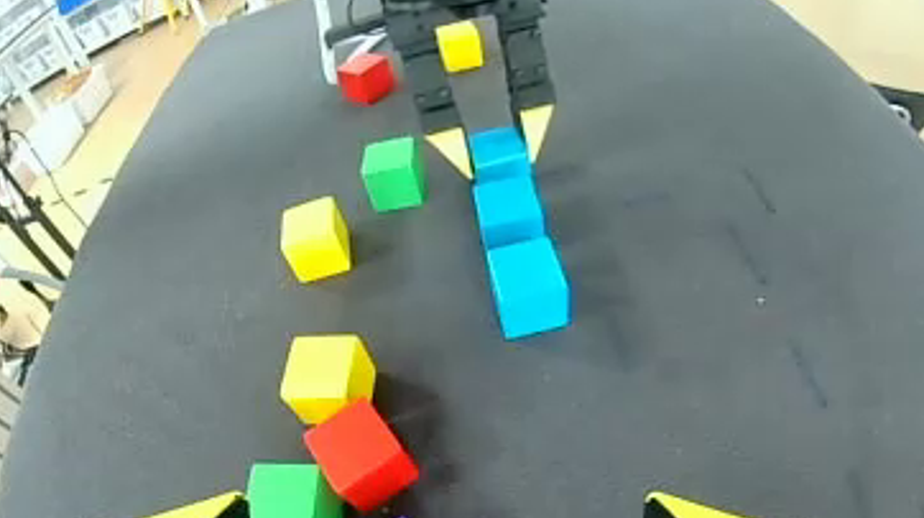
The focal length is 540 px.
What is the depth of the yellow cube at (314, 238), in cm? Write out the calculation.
True size ≈ 4.0 cm
Edges: (306, 204), (324, 276)
Size in the image = √((324 − 306)² + (276 − 204)²) = 74 px
Depth = focal length × true size ÷ size in the image = 540 × 4.0 ÷ 74 = 29.2 cm
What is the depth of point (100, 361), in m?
0.287
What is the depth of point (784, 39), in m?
0.381
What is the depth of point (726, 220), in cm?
26.9
